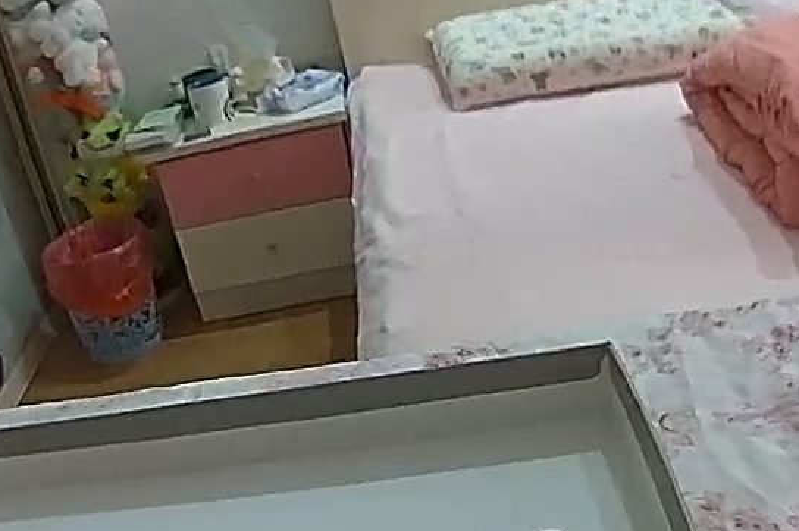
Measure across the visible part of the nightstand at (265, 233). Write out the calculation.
Actual span ≈ 46.1 cm
Edge pixels: (242, 117), (280, 307)
Apparent span = √((280 − 242)² + (307 − 117)²) = 194 px
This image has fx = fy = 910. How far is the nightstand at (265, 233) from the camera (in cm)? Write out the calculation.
Distance from the camera = focal length × actual span / apparent span = 910 × 46.1 / 194 = 216.2 cm
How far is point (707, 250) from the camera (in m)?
1.09
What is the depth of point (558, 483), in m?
0.33
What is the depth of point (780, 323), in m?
0.39
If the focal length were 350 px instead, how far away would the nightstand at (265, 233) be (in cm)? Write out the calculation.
Distance from the camera = focal length × actual span / apparent span = 350 × 46.1 / 194 = 83.2 cm
